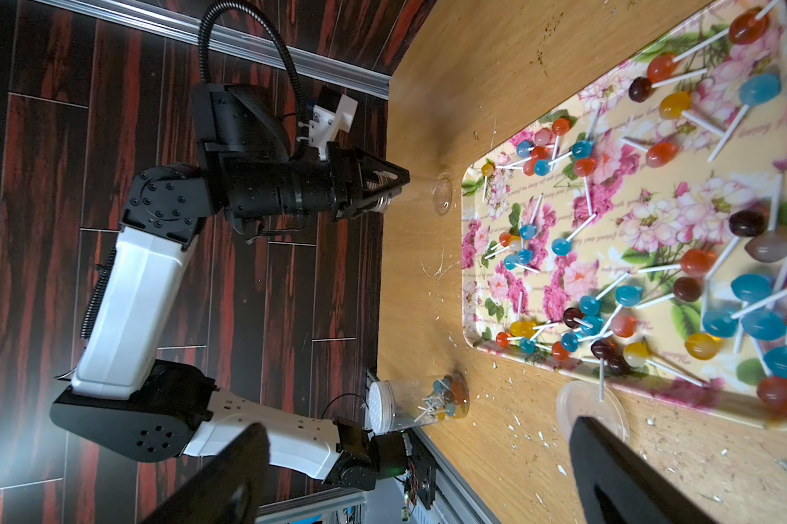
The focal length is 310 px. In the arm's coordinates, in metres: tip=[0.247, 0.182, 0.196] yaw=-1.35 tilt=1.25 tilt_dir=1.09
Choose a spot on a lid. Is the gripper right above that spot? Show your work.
Lid: pixel (378, 391)
Spot straight below the gripper: (736, 391)
Offset right in the image ~ -0.288 m
Offset up in the image ~ -0.040 m
Image right, in the arm's axes = (cos(yaw), sin(yaw)) = (cos(-1.35), sin(-1.35)) = (0.219, -0.976)
Image up, in the arm's axes = (-sin(yaw), cos(yaw)) = (0.976, 0.219)
Move = offset right * image right + offset up * image up = -0.288 * (0.219, -0.976) + (-0.040) * (0.976, 0.219) = (-0.102, 0.272) m
New position = tip + move = (0.247, 0.182) + (-0.102, 0.272) = (0.145, 0.454) m
Distance to move = sqrt((-0.102)**2 + 0.272**2) = 0.290 m
Lined up (within 0.02 m)? 0.290 >= 0.02, so no
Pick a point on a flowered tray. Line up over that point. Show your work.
Flowered tray: pixel (663, 209)
Spot straight below the gripper: (736, 391)
Offset right in the image ~ -0.020 m
Offset up in the image ~ 0.102 m
Image right, in the arm's axes = (cos(yaw), sin(yaw)) = (cos(-1.35), sin(-1.35)) = (0.219, -0.976)
Image up, in the arm's axes = (-sin(yaw), cos(yaw)) = (0.976, 0.219)
Move = offset right * image right + offset up * image up = -0.020 * (0.219, -0.976) + 0.102 * (0.976, 0.219) = (0.095, 0.042) m
New position = tip + move = (0.247, 0.182) + (0.095, 0.042) = (0.342, 0.224) m
Distance to move = sqrt(0.095**2 + 0.042**2) = 0.104 m
Lined up before moving (within 0.02 m)? 0.104 >= 0.02, so no
